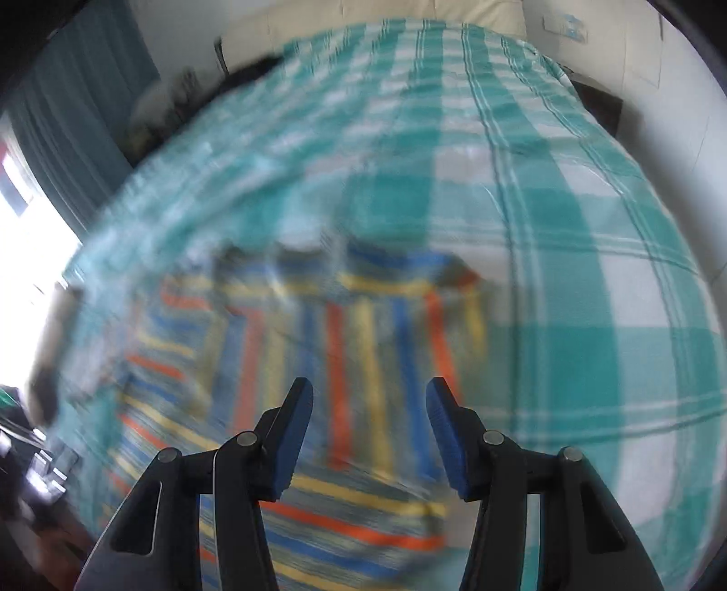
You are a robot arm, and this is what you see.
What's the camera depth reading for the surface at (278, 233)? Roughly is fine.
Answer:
29cm
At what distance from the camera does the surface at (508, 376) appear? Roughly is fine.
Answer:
17cm
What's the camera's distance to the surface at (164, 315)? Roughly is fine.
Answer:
28cm
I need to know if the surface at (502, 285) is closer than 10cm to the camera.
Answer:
no
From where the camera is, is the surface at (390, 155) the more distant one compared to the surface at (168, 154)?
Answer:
no
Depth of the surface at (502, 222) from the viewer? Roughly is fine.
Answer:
24cm
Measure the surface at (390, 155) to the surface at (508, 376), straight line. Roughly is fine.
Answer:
30cm
